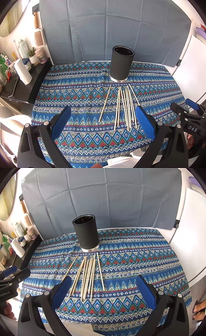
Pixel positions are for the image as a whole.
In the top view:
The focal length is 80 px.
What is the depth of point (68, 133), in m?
0.25
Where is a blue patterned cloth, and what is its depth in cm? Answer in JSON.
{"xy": [77, 90], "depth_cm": 38.2}
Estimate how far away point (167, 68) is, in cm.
58.0
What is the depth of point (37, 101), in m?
0.31
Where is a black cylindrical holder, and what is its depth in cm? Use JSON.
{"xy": [121, 64], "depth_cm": 34.8}
